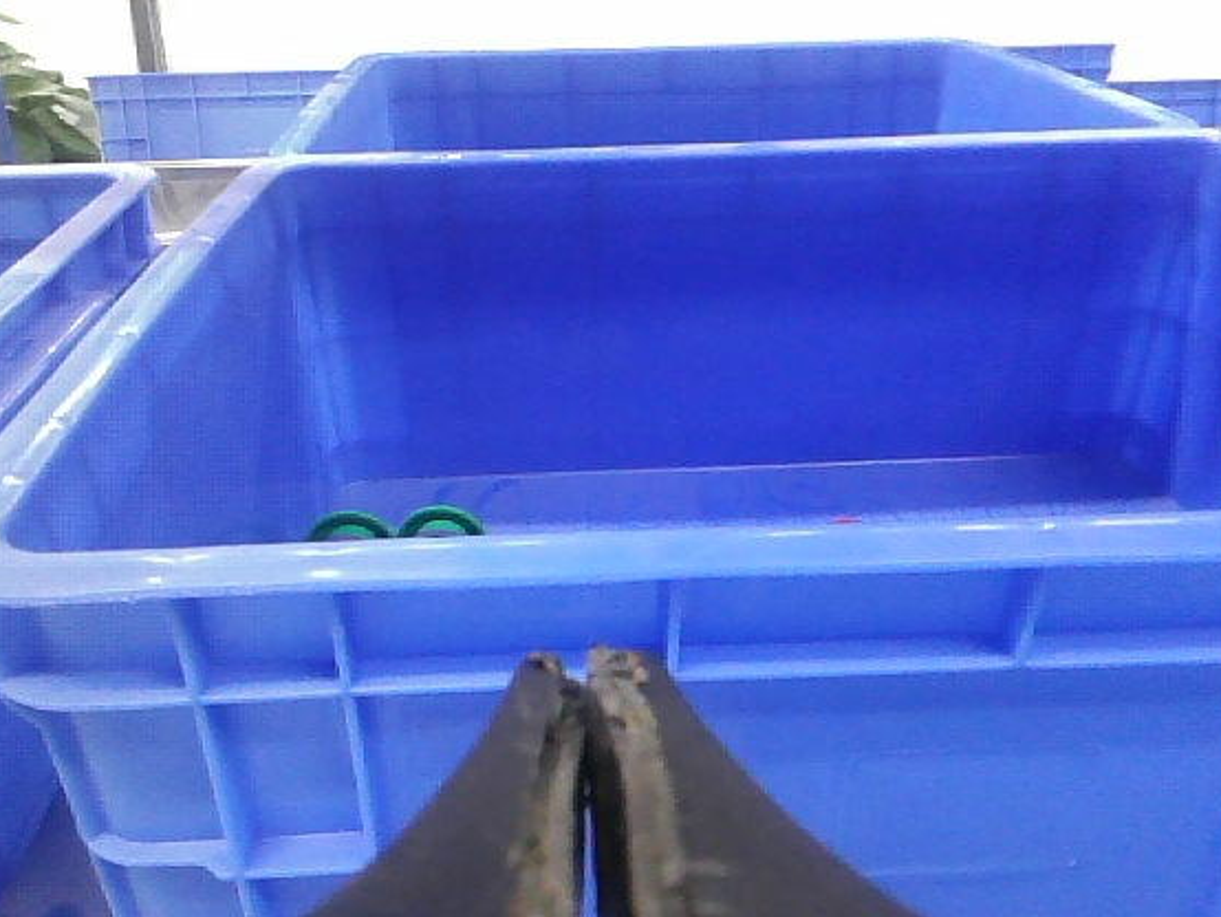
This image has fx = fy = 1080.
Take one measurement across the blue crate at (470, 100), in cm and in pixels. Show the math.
Physical size ~ 42.4 cm
Edge pixels: (310, 105), (1094, 85)
Size in the image = sqrt((1094 - 310)**2 + (105 - 85)**2) = 784 px
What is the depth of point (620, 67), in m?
0.749
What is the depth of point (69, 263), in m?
0.367
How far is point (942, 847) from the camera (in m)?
0.247
